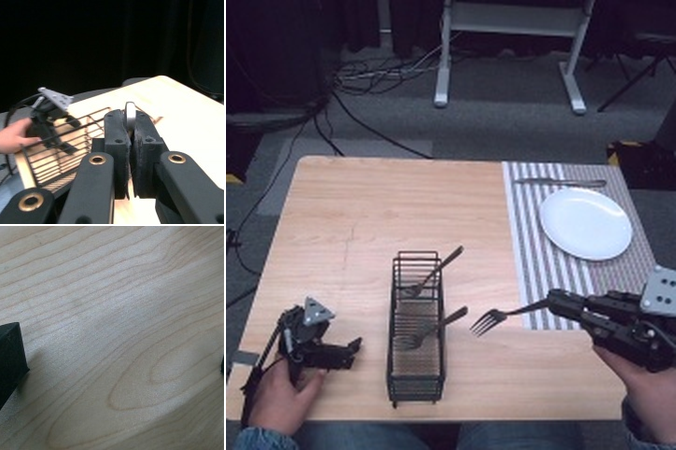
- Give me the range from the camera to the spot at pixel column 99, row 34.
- 1.4m.
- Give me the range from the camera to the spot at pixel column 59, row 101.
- 0.4m.
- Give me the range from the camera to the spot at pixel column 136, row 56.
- 1.6m.
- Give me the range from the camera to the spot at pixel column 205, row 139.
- 0.5m.
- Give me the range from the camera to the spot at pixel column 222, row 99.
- 1.8m.
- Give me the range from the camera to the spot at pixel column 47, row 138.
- 0.4m.
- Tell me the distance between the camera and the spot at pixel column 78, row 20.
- 1.3m.
